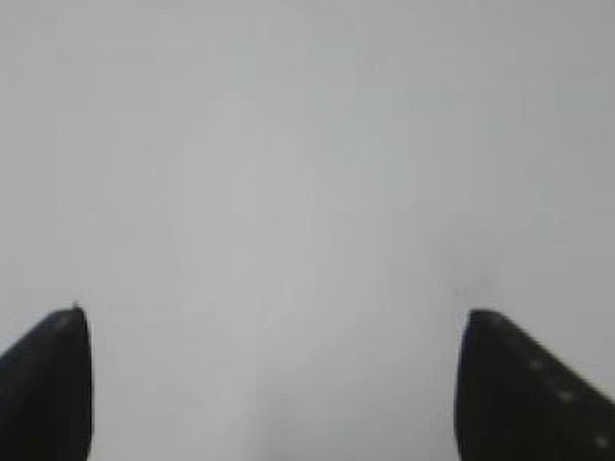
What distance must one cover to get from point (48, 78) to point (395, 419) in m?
0.226

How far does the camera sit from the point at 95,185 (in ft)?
1.150

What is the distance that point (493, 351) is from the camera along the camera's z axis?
10.6 cm

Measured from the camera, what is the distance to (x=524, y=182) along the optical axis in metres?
0.347

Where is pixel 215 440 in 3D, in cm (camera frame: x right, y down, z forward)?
(-3.8, 8.5, 32.0)

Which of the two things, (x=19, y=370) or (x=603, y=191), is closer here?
(x=19, y=370)

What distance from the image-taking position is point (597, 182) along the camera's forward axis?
34.6 cm

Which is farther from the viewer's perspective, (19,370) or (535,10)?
(535,10)

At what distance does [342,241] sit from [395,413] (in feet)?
0.244

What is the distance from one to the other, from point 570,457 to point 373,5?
318mm

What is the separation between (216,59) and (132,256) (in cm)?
10.5

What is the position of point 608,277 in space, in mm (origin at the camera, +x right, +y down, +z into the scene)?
(126, 19, 336)

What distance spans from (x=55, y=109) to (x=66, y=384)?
282 mm

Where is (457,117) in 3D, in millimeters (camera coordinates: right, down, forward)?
(69, -53, 356)

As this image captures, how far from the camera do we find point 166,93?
14.29 inches

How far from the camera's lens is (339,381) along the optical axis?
12.81 inches

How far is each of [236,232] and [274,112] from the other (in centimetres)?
6.1

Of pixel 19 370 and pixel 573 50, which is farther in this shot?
pixel 573 50

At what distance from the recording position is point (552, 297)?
33.3cm

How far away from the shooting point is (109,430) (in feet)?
1.055

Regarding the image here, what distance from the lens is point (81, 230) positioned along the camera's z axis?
34.5 centimetres
